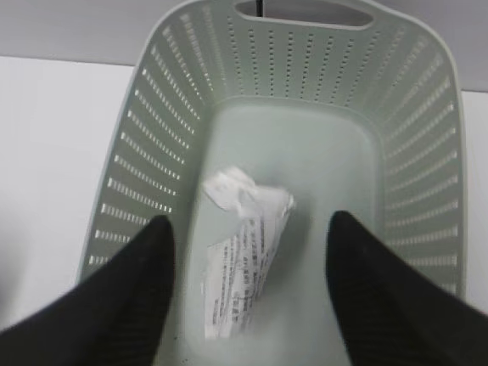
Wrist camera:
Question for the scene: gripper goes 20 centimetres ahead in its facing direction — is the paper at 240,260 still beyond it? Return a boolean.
false
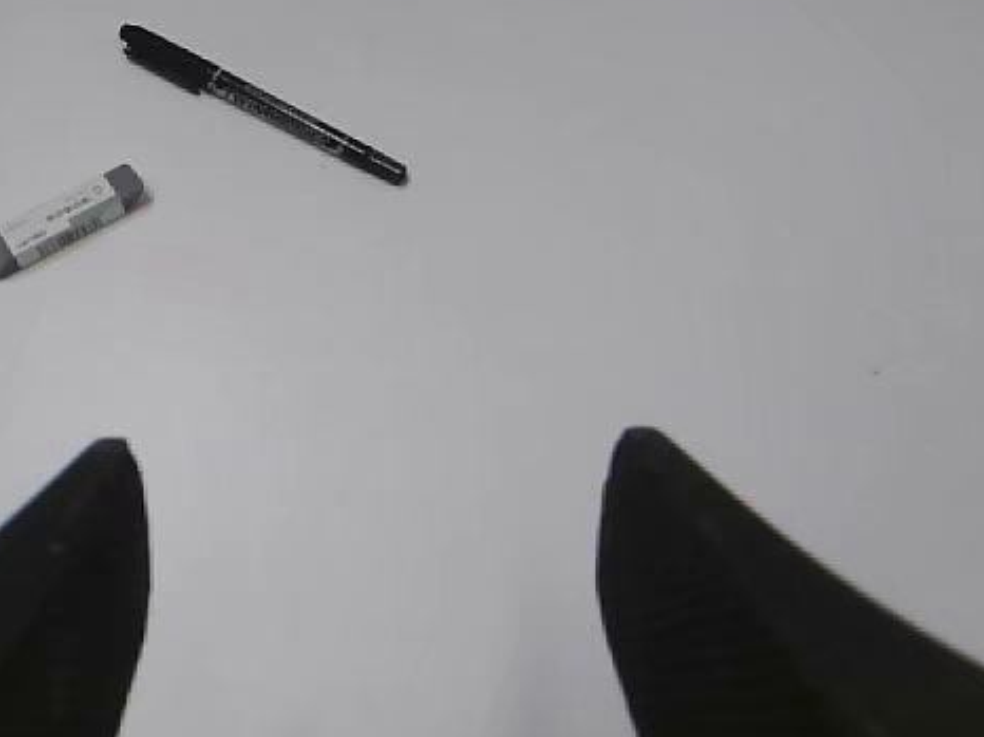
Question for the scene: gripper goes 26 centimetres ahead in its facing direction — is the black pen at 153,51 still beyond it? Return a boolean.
true
